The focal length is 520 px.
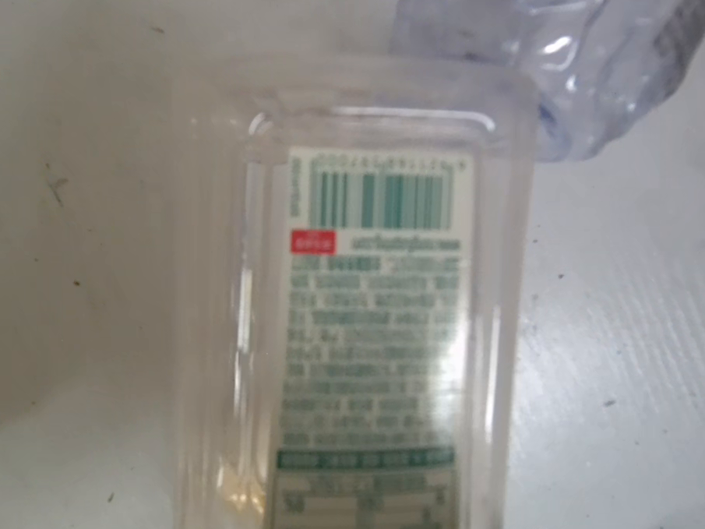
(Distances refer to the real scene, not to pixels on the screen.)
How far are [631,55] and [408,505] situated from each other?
2.98 inches

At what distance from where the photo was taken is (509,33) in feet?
0.29

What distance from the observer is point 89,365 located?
0.383ft

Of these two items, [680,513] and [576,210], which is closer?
[576,210]

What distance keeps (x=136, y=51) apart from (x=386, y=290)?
79mm

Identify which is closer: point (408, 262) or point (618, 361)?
point (408, 262)

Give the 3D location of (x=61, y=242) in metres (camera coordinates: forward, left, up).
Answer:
(0.111, 0.066, 0.005)

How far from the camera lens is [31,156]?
0.11 metres

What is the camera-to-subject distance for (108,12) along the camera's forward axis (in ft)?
0.35

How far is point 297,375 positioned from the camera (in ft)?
0.24

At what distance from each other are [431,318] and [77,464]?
9.7cm

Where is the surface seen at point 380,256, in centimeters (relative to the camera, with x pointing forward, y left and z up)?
(7.3, -0.3, 0.1)

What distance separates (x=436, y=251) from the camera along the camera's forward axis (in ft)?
0.24

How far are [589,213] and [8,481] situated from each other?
0.16m

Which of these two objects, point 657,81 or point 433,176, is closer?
point 433,176

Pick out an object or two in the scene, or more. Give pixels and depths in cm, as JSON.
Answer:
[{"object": "green label", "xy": [354, 384], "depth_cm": 7.4}]

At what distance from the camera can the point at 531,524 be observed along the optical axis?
0.502ft

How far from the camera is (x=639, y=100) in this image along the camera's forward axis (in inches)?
3.82
